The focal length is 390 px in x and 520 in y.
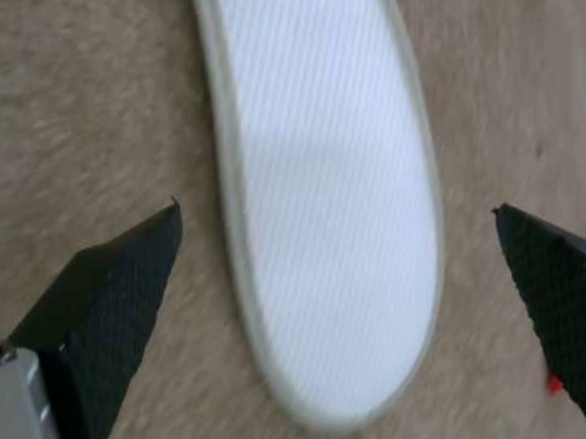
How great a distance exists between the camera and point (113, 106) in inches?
5.76

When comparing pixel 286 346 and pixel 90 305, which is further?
pixel 286 346

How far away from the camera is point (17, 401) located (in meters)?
0.063

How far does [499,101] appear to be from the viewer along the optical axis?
1.088 ft

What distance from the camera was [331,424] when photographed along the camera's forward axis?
19.8cm

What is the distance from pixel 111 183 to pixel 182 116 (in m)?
0.035

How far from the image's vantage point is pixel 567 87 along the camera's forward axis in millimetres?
435

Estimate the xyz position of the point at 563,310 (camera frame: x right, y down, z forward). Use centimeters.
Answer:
(6.7, 1.7, 9.3)

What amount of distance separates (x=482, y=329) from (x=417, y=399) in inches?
3.49

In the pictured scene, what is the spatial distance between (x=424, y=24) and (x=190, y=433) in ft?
0.794

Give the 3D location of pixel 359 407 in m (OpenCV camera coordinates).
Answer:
(0.036, 0.077, 0.208)

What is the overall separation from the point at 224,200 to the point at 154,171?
0.101ft

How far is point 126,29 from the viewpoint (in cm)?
15.1

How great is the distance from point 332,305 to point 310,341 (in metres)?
0.018

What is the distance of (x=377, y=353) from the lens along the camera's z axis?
0.214 meters

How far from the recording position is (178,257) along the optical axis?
0.520 feet

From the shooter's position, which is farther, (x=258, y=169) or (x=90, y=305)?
(x=258, y=169)

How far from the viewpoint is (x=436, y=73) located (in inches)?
10.77

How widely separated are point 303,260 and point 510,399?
0.807 feet

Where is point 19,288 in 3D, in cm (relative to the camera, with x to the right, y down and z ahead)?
(-8.8, 1.7, 12.7)

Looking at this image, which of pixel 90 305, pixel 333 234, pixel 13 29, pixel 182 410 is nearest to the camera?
pixel 90 305

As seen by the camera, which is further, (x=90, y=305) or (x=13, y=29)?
(x=13, y=29)

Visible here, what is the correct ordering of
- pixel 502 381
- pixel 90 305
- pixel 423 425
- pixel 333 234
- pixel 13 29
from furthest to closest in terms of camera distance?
pixel 502 381 → pixel 423 425 → pixel 333 234 → pixel 13 29 → pixel 90 305
